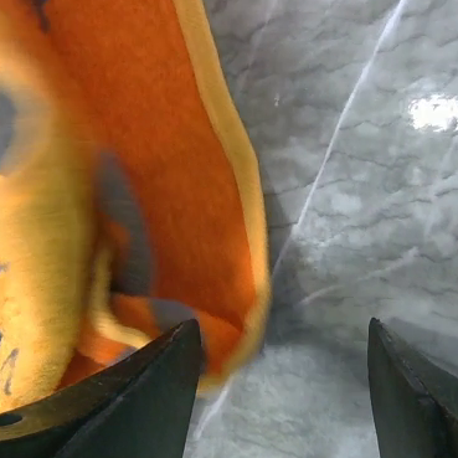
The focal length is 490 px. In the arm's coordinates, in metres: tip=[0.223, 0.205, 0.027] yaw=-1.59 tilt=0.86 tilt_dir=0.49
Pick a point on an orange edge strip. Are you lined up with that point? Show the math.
Orange edge strip: pixel (212, 89)
Spot straight below the gripper: (311, 321)
Error right in the image ≈ -0.032 m
Error up in the image ≈ 0.076 m
Image right, in the arm's axes = (cos(yaw), sin(yaw)) = (cos(-1.59), sin(-1.59)) = (-0.019, -1.000)
Image up, in the arm's axes = (-sin(yaw), cos(yaw)) = (1.000, -0.019)
Move = error right × image right + error up × image up = -0.032 × (-0.019, -1.000) + 0.076 × (1.000, -0.019) = (0.077, 0.031) m
Goal = tip + move = (0.223, 0.205) + (0.077, 0.031) = (0.300, 0.236) m
Length of the move = √(0.077² + 0.031²) = 0.083 m
Lined up (within 0.02 m)? 0.083 ≥ 0.02, so no
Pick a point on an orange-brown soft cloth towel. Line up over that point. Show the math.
Orange-brown soft cloth towel: pixel (103, 224)
Spot straight below the gripper: (311, 321)
Error right in the image ≈ -0.066 m
Error up in the image ≈ 0.033 m
Image right, in the arm's axes = (cos(yaw), sin(yaw)) = (cos(-1.59), sin(-1.59)) = (-0.019, -1.000)
Image up, in the arm's axes = (-sin(yaw), cos(yaw)) = (1.000, -0.019)
Move = error right × image right + error up × image up = -0.066 × (-0.019, -1.000) + 0.033 × (1.000, -0.019) = (0.034, 0.065) m
Goal = tip + move = (0.223, 0.205) + (0.034, 0.065) = (0.257, 0.270) m
Length of the move = √(0.034² + 0.065²) = 0.073 m
Lined up before moving (within 0.02 m)? 0.073 ≥ 0.02, so no
